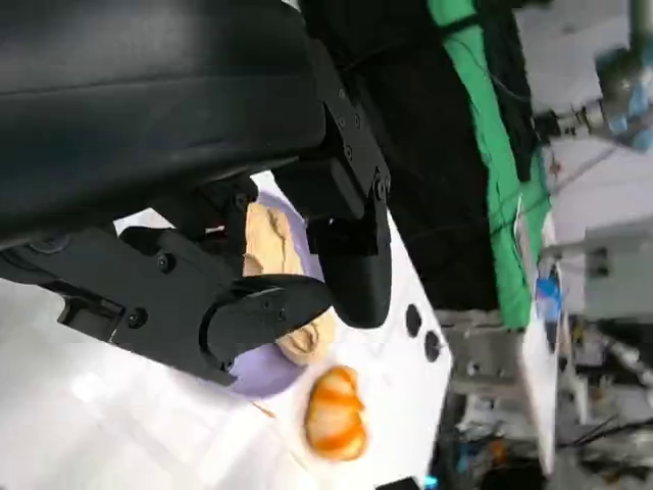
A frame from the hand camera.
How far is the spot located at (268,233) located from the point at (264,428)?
7.3 inches

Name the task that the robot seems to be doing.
picking or placing a tan item on a purple dish

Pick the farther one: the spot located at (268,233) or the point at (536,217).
the point at (536,217)

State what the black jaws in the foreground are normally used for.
gripping and picking up objects

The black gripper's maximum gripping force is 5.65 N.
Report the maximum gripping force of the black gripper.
The black gripper's maximum gripping force is 5.65 N.

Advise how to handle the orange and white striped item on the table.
grip it gently around its middle

